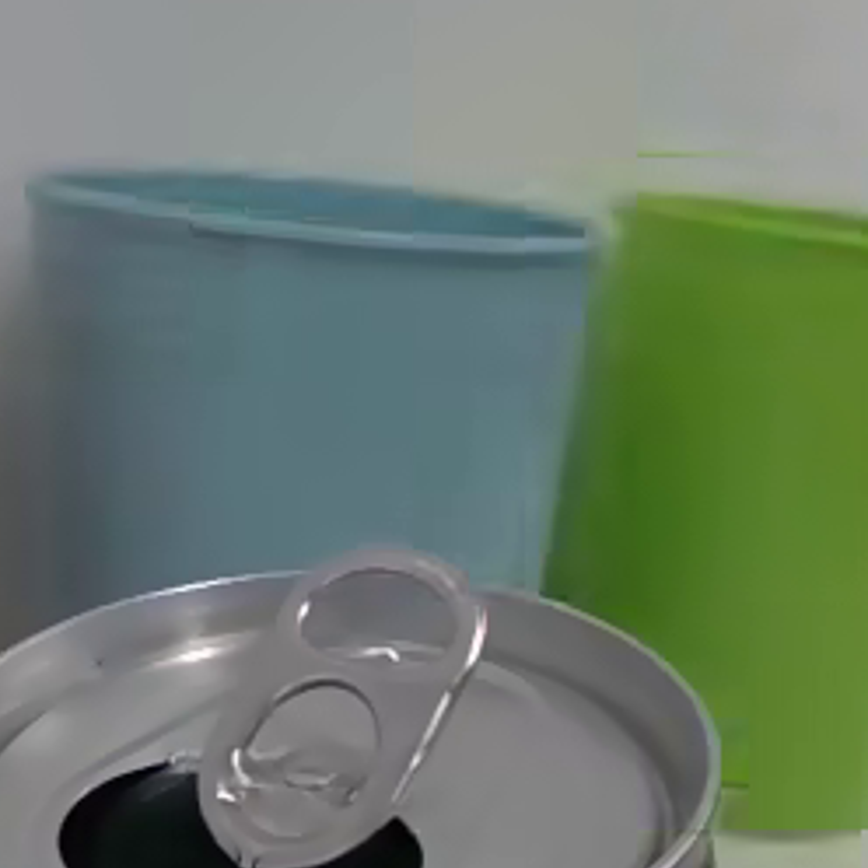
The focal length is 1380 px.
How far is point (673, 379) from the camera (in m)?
0.490
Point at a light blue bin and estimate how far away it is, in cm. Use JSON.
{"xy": [201, 376], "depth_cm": 32.9}
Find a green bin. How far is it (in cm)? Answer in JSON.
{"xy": [796, 470], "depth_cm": 47.7}
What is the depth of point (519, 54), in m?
0.512
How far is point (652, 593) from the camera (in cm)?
51.5
